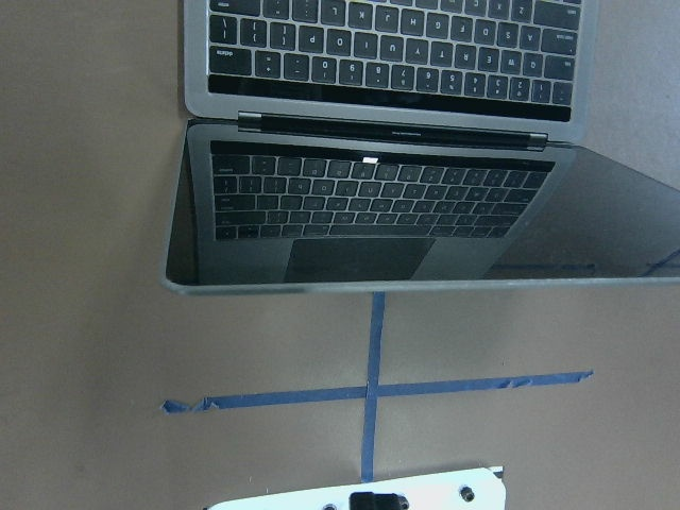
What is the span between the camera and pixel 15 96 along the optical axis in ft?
0.979

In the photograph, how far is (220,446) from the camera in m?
0.374

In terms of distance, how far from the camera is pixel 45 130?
0.306 meters

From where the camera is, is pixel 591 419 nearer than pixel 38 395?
No

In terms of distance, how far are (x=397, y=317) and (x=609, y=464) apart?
280 millimetres

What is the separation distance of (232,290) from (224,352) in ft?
0.746

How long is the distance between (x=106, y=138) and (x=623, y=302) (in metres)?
0.442

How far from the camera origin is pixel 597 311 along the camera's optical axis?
44.2cm

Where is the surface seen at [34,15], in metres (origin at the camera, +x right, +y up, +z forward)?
(-0.183, 0.145, 0.293)

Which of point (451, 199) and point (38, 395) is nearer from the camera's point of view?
point (451, 199)

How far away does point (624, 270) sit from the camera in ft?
0.648

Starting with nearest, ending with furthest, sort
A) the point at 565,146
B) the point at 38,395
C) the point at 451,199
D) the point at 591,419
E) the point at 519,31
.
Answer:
the point at 451,199, the point at 38,395, the point at 519,31, the point at 565,146, the point at 591,419

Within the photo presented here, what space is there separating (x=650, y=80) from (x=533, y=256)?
0.315m

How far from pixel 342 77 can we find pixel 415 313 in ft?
0.615

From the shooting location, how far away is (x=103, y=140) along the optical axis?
1.035ft

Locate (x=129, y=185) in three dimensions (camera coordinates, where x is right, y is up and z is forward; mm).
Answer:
(-139, 48, 324)

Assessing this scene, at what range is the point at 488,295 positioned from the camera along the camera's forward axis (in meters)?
0.410

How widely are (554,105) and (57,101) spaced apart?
1.147ft

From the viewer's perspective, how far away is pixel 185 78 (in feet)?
1.024

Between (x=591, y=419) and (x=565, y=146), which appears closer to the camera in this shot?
(x=565, y=146)

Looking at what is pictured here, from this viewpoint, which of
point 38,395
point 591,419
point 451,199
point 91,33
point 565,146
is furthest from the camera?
point 591,419

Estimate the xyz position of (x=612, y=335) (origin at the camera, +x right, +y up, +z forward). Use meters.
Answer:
(0.248, -0.071, 0.451)

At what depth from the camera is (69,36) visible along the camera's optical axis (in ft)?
0.984
